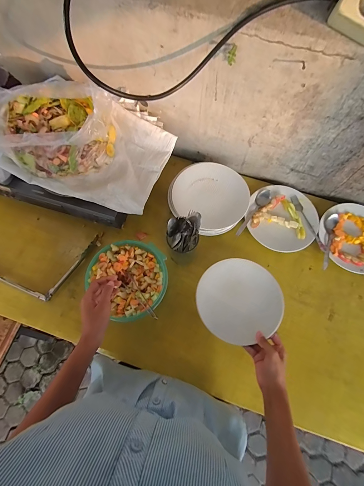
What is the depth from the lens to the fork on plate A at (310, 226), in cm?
69.0
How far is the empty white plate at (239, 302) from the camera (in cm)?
58.0
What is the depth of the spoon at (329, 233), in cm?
67.1
